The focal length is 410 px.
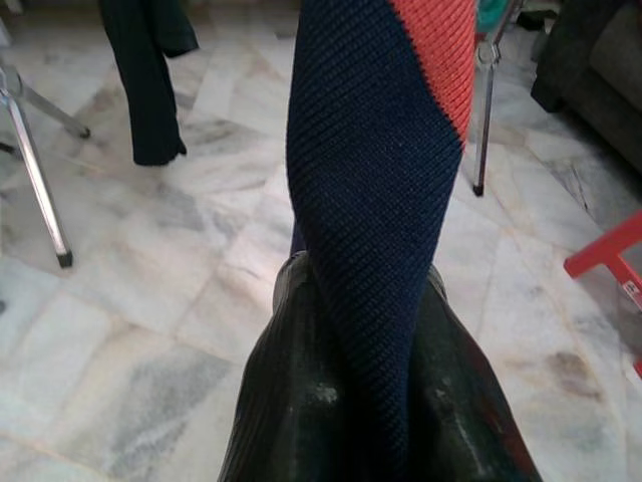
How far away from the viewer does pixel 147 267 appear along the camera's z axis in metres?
0.886

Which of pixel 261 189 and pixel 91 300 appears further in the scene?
pixel 261 189

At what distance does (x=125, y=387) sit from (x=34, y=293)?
11.49 inches

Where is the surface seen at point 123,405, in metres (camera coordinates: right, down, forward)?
(-0.367, 0.300, 0.724)

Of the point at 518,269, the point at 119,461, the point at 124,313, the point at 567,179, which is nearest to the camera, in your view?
the point at 119,461

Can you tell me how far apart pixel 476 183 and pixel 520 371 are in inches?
20.96

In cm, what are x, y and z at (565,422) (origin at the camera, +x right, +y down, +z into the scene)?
(48.8, 37.3, 81.8)

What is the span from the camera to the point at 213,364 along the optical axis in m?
0.785

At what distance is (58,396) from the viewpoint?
722 millimetres

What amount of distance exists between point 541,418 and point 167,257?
0.866 m

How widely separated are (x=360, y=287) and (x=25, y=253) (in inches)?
41.20

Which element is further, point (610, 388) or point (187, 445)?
point (610, 388)

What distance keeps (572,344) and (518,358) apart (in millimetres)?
150

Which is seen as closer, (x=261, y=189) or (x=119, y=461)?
(x=119, y=461)

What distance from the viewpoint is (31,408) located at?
70.6 centimetres

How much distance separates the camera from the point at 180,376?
76.4 centimetres

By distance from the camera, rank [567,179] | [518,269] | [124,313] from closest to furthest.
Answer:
[124,313] < [518,269] < [567,179]

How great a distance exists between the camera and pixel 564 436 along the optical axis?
0.802 m

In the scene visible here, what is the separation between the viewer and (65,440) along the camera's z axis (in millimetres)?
685

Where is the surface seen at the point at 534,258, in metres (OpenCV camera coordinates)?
(0.545, 0.049, 1.052)

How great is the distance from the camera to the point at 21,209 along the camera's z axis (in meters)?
0.932

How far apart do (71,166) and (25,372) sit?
538 mm

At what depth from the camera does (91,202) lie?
97.2cm
